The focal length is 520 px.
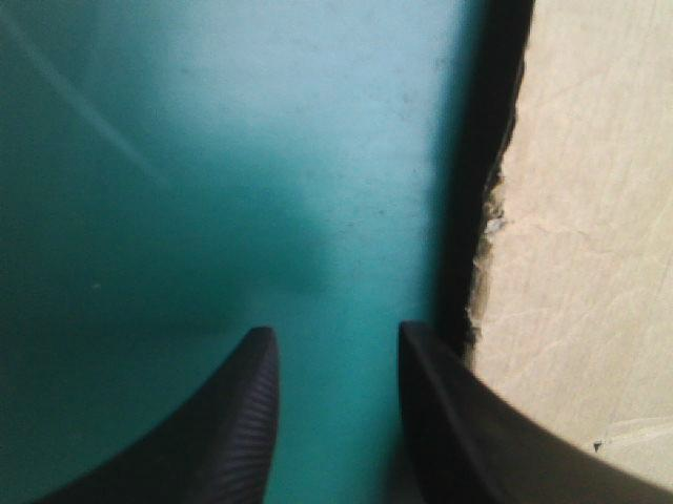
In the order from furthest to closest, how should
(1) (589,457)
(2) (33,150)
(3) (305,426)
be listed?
(3) (305,426) → (2) (33,150) → (1) (589,457)

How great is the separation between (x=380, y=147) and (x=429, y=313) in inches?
2.26

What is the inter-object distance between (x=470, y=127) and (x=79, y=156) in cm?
9.8

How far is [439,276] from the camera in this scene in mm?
158

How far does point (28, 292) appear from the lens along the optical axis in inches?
4.66

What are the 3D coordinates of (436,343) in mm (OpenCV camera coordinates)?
(21, 23, 103)

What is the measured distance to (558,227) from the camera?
164mm

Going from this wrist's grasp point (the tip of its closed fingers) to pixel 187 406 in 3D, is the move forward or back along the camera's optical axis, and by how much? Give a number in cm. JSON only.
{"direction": "back", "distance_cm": 3.6}

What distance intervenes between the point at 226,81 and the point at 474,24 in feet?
0.214

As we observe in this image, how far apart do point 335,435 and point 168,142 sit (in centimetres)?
10.6

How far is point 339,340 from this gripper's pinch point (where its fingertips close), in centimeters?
3.4

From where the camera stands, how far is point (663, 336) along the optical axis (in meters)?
0.211

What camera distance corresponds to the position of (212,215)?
4.99 inches

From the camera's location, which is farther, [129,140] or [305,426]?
[305,426]

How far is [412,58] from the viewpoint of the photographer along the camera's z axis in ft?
0.428

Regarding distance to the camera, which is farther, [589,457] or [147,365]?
[147,365]

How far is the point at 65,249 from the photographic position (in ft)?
0.387

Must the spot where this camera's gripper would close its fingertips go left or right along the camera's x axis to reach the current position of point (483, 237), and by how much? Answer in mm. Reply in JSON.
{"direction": "right", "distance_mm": 41}

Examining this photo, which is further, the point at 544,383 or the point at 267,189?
the point at 544,383

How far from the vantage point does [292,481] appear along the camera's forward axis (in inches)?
6.58

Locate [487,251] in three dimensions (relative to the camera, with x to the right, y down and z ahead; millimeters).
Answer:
(44, 7, 149)

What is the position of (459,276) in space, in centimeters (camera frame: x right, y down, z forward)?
(3.9, 1.6, 16.1)

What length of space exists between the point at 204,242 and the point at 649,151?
14.3 centimetres

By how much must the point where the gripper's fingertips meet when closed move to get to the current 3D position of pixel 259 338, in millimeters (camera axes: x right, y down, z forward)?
(-17, -8, -12)

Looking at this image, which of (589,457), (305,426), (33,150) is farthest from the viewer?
(305,426)

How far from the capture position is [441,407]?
8.2cm

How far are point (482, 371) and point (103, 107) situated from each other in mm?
135
